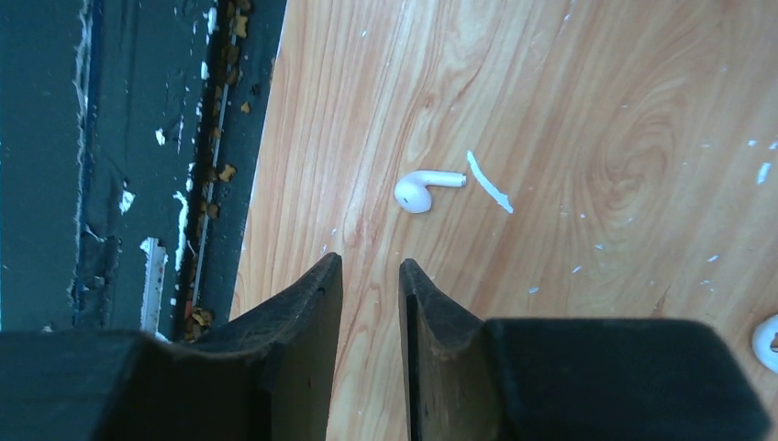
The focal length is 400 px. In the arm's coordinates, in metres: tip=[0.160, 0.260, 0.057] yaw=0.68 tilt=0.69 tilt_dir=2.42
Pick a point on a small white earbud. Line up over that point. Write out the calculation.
Small white earbud: at (412, 193)
Where the gripper would land: (386, 237)
Offset right in the picture ≈ 0.013 m
Offset up in the picture ≈ 0.022 m
Picture right, in the arm's axes = (cos(yaw), sin(yaw)) = (cos(0.68), sin(0.68)) = (0.778, 0.629)
Picture up, in the arm's axes = (-sin(yaw), cos(yaw)) = (-0.629, 0.778)
Move = offset right × picture right + offset up × picture up = 0.013 × (0.778, 0.629) + 0.022 × (-0.629, 0.778) = (-0.004, 0.025) m
New position = tip + move = (0.160, 0.260) + (-0.004, 0.025) = (0.156, 0.285) m
Distance to move = √((-0.004)² + 0.025²) = 0.025 m
Lined up before the move (within 0.02 m)? 0.025 ≥ 0.02, so no
